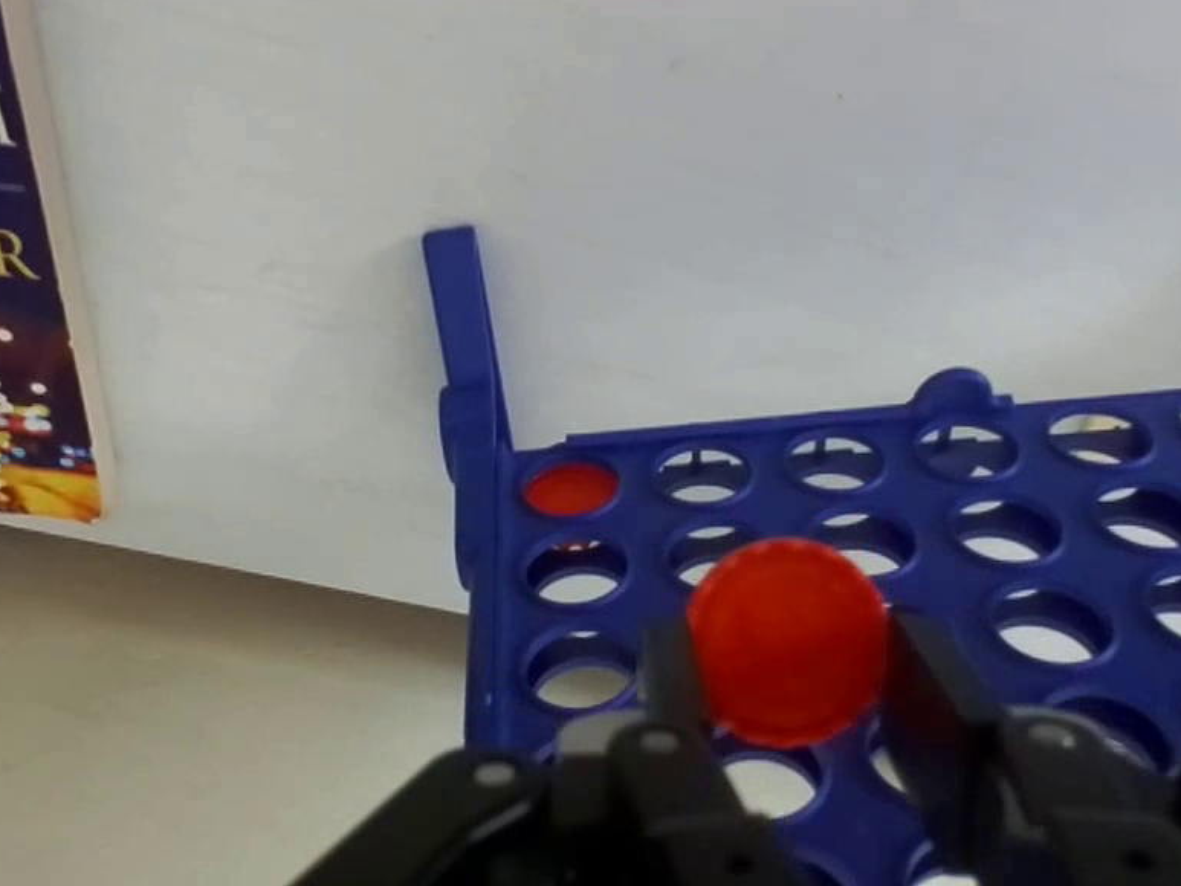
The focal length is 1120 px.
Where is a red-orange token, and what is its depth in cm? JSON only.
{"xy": [789, 610], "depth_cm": 16.2}
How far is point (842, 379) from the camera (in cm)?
35.5
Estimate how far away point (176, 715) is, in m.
0.397
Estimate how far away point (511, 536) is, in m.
0.277
